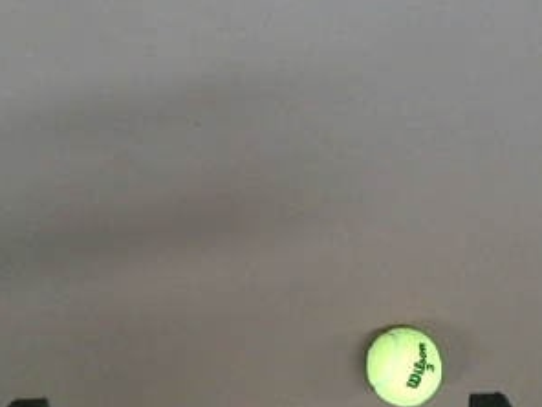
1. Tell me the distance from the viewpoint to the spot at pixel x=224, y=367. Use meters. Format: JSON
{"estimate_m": 0.704}
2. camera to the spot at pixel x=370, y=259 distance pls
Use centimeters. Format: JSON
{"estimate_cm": 66.0}
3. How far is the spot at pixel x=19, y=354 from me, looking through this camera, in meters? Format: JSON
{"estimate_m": 0.709}
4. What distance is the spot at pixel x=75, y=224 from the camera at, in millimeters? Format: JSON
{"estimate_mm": 662}
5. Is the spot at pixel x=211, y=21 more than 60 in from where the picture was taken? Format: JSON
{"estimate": false}
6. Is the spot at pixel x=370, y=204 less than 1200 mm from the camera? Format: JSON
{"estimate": true}
